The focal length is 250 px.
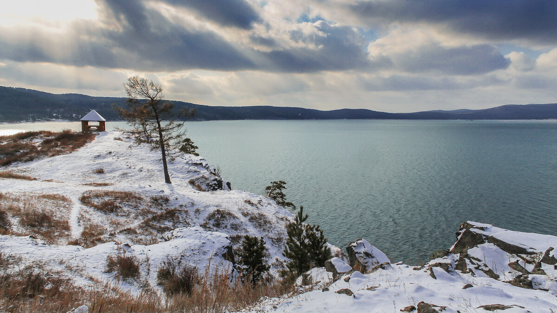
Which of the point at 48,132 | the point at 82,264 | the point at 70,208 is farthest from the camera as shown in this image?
the point at 48,132

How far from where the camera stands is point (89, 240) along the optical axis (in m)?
16.6

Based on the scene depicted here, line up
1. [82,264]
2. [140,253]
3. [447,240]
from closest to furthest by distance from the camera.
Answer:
[82,264]
[140,253]
[447,240]

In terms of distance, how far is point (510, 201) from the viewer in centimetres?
3669

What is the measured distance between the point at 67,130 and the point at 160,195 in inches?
1453

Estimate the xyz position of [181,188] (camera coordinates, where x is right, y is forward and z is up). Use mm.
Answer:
(-12370, 32469, -4034)

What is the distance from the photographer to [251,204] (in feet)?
97.9

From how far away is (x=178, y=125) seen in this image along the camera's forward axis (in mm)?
31547

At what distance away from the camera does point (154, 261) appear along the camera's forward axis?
12289 mm

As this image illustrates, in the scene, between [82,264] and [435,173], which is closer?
[82,264]

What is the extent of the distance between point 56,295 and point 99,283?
179 cm

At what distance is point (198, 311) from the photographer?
6227 mm

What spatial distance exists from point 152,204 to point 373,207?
2911cm

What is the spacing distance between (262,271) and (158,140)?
23892mm

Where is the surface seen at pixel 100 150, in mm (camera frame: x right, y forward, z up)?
(-29300, 41812, 917)

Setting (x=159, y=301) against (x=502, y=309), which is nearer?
(x=502, y=309)

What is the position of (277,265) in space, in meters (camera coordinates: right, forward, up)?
(-0.06, 20.92, -8.98)

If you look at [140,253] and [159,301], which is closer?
[159,301]

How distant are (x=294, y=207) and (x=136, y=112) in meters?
24.3

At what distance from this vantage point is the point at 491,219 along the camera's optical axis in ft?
101

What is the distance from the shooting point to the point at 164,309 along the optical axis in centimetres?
653

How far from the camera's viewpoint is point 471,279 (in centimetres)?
879

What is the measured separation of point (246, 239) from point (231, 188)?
32497 millimetres
